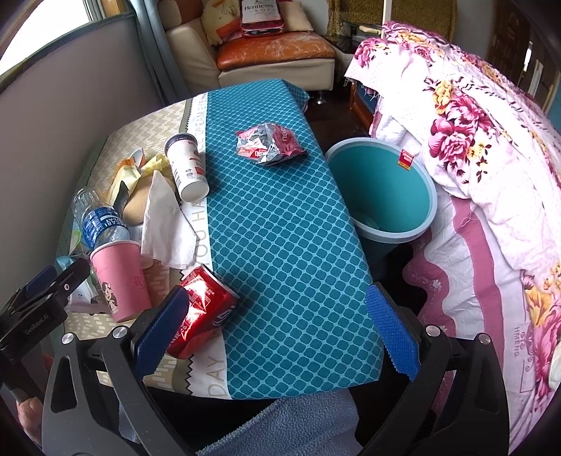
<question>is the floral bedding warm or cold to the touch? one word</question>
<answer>unknown</answer>
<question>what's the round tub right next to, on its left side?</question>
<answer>the table with the blue cover</answer>
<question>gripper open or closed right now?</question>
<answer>open</answer>
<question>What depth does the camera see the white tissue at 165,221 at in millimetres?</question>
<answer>263</answer>
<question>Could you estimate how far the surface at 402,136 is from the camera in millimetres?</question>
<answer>483</answer>
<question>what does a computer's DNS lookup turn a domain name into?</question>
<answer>an IP address</answer>
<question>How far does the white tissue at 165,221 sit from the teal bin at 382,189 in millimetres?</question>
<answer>473</answer>
